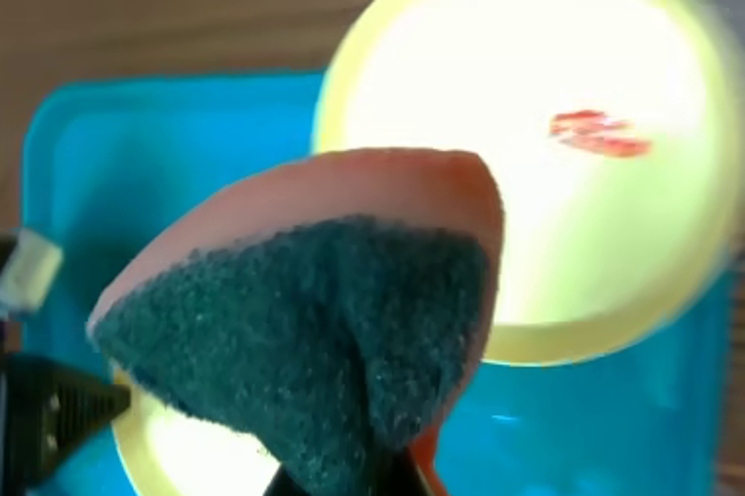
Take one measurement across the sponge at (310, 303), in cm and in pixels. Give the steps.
Real span ≈ 4.4 cm
Edge pixels: (225, 424), (419, 151)
Apparent span = √((419 - 225)² + (424 - 151)²) = 335 px
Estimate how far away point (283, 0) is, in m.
0.355
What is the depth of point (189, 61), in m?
0.384
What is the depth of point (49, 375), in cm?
31.1
